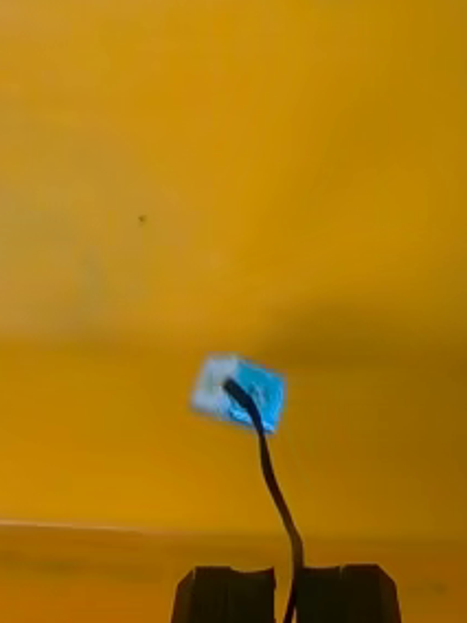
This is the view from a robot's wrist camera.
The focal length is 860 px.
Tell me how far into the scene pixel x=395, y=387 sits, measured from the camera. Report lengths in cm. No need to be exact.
Approximately 20cm
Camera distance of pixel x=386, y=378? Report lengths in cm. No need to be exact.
Approximately 20cm
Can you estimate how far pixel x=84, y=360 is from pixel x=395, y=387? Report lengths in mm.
Approximately 70mm
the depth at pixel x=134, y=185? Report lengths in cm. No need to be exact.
Approximately 18cm
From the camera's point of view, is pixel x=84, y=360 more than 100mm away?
Yes
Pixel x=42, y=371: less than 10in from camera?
Yes
